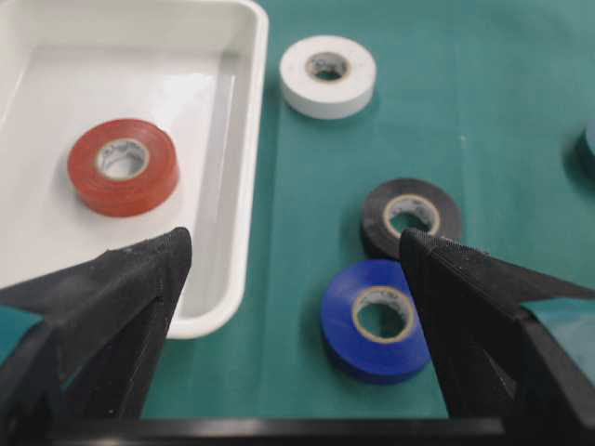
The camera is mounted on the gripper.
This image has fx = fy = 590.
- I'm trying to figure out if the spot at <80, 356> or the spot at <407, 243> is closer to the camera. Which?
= spot at <80, 356>
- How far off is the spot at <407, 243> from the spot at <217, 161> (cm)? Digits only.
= 30.0
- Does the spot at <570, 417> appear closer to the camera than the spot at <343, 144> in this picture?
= yes
